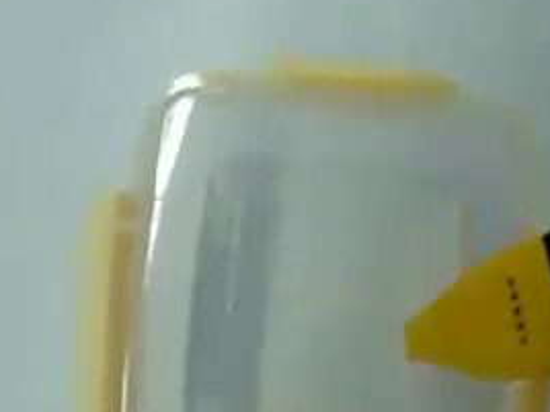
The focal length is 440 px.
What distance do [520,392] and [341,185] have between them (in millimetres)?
137

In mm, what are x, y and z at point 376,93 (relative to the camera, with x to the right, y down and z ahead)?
(50, -56, 206)

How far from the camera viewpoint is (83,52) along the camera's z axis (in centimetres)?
22.5

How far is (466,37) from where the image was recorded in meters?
0.21

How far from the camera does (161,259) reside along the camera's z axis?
0.20m

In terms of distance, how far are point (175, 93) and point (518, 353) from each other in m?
0.20

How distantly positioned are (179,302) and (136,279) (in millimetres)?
25

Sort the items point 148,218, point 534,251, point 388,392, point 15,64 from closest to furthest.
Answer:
point 534,251, point 388,392, point 148,218, point 15,64

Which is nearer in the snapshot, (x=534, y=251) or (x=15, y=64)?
(x=534, y=251)

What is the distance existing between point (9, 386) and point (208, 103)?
193mm

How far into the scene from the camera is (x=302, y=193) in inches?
7.89

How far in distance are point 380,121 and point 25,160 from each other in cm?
19.3

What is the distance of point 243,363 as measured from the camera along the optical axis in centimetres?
19.0

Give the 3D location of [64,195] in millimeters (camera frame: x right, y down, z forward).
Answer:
(-111, -8, 211)

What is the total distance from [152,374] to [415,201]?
5.91 inches

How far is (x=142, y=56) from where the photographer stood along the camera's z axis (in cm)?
22.1

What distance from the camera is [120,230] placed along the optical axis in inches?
8.09

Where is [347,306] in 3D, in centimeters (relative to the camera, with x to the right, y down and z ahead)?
(3.3, 4.5, 19.0)

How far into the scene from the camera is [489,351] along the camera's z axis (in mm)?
73

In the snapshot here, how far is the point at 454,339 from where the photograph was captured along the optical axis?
0.267 ft

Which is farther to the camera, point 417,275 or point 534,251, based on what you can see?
point 417,275

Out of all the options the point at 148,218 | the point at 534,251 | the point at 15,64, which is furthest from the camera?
the point at 15,64

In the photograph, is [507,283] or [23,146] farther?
[23,146]
